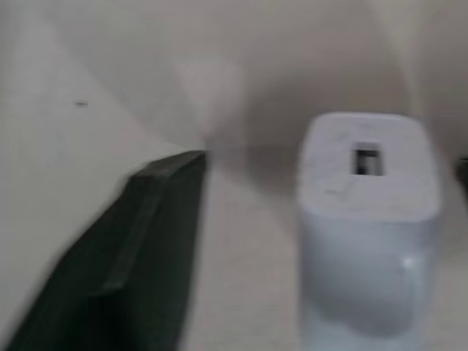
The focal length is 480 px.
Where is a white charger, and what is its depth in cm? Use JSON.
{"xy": [369, 174], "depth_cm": 8.8}
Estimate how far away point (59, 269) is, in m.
0.063
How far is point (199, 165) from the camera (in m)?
0.095
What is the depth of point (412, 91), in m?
0.103
